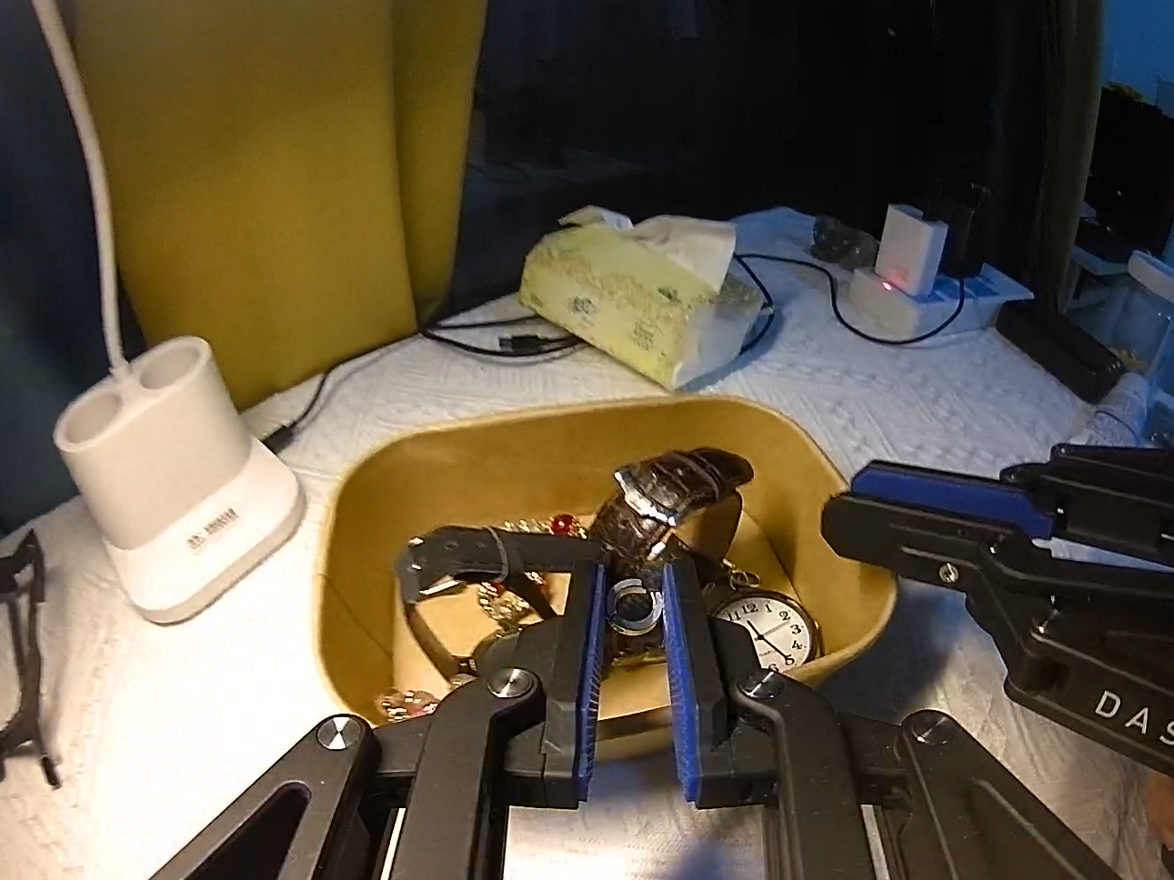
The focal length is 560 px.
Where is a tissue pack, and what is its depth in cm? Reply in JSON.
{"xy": [604, 283], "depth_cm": 29.2}
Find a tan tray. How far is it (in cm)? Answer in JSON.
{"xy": [488, 471], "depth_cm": 20.2}
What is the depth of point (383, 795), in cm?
6.2
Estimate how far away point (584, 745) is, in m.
0.07
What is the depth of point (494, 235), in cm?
39.2
